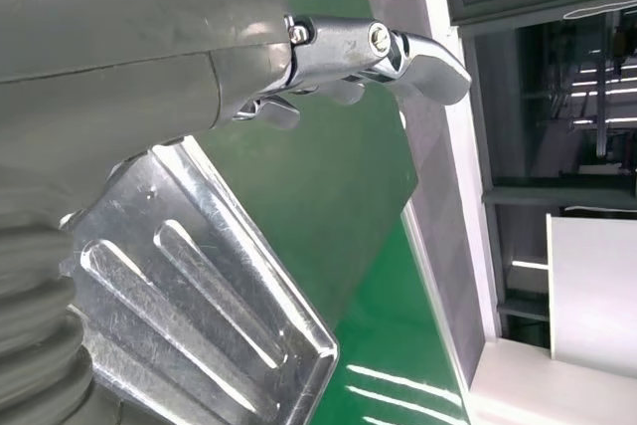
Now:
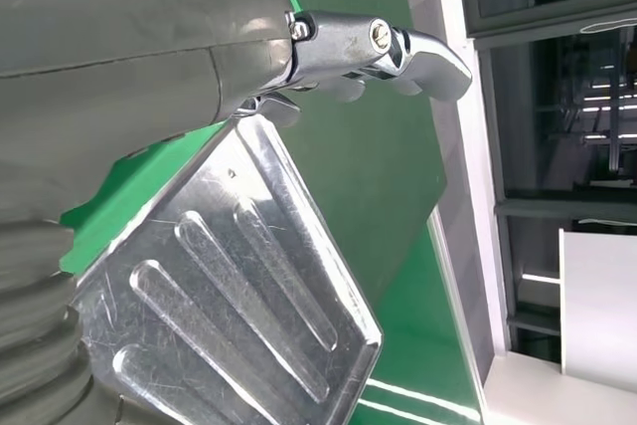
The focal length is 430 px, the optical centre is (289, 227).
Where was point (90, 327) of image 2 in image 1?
out of view
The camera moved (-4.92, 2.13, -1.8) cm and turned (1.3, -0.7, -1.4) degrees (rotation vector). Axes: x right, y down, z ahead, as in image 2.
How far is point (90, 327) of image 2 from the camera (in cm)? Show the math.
Match in image 1: out of view, so can't triangulate
Depth ≈ 23.8 cm
